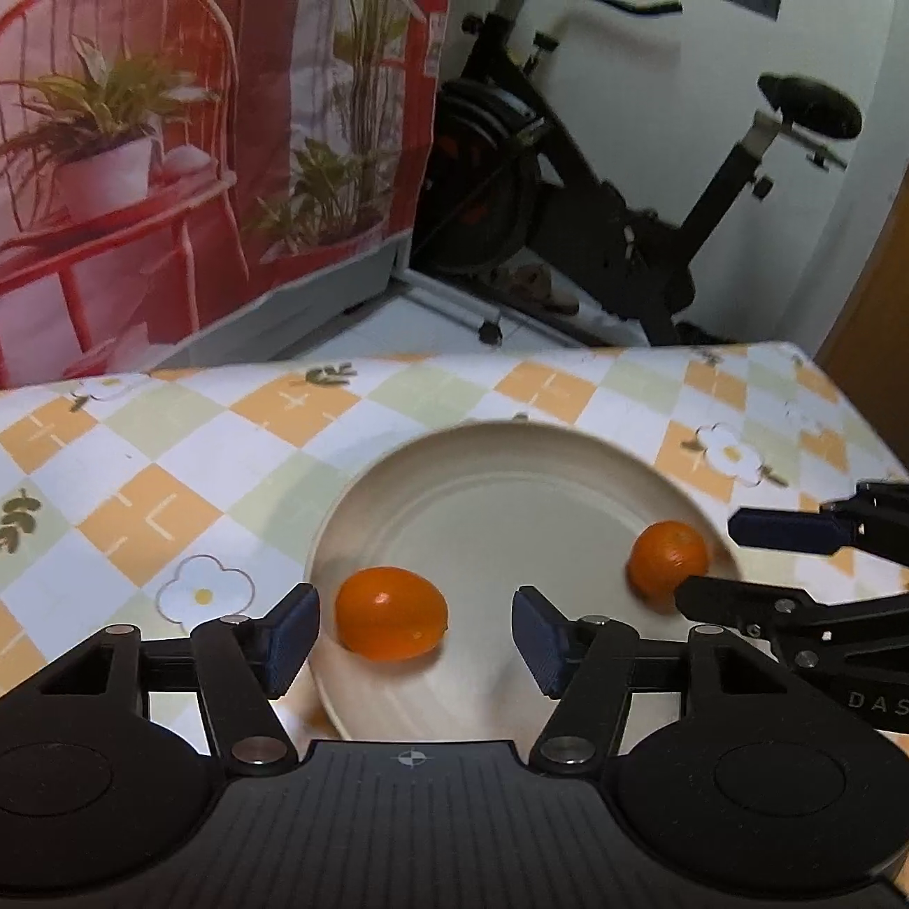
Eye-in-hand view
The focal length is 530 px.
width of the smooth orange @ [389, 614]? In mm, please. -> 42 mm
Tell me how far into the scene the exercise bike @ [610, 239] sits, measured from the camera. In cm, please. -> 95.1 cm
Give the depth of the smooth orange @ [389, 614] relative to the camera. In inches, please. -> 6.9 in
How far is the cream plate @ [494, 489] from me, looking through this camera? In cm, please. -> 25.0 cm
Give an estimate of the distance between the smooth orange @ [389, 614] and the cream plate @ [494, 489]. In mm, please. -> 96 mm
